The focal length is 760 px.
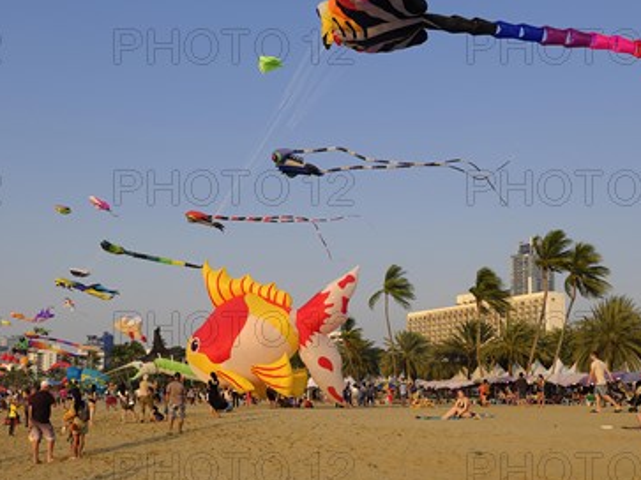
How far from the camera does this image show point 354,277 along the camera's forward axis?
27199 millimetres

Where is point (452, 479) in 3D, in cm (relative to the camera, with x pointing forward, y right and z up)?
(1029, 178, -322)

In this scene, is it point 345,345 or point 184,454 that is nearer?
point 184,454

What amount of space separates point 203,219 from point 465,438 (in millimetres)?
11663

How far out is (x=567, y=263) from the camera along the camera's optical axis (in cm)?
5170

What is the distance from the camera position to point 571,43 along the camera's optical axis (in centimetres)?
413

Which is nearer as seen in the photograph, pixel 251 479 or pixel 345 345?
pixel 251 479

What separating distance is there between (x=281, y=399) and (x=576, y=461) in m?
25.4

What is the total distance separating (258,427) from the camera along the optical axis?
20.3 meters

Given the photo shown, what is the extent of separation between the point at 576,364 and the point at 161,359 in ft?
85.5

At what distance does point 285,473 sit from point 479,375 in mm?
39439

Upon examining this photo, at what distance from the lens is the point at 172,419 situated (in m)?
19.7

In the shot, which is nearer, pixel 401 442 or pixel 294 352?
pixel 401 442

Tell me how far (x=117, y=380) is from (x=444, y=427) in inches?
2022

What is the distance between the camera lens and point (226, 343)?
2678 cm

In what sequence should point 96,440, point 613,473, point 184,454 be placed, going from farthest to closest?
point 96,440 > point 184,454 > point 613,473

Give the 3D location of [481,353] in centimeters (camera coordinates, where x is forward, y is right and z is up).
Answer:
(6790, 1422, -1013)

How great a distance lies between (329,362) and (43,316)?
1180 inches

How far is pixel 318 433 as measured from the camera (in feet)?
56.8

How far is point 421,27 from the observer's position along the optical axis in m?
4.62

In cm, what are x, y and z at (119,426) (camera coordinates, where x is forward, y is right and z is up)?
(2326, -627, -580)

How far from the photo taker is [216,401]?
2791 cm

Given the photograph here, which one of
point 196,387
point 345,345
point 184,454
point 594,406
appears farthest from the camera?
point 345,345
